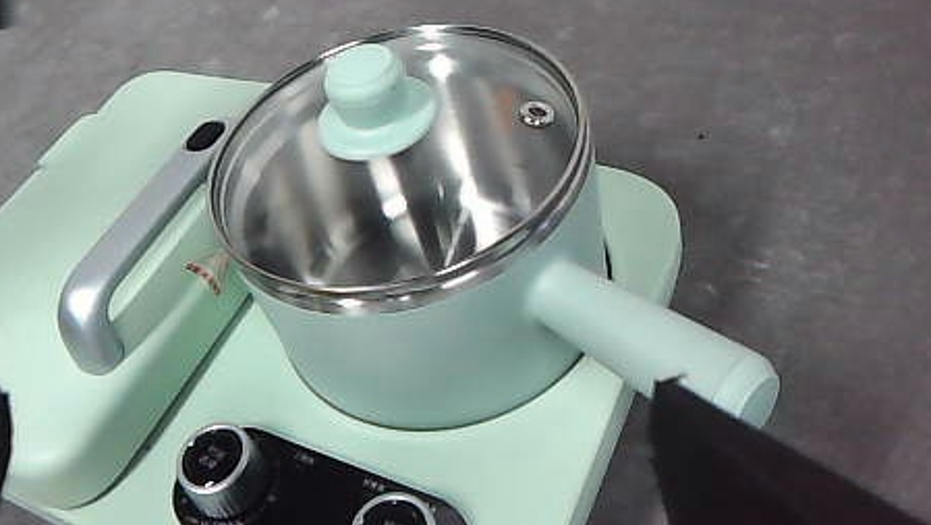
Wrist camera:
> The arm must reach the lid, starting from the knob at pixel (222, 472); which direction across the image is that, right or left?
right
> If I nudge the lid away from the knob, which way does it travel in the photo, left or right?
right
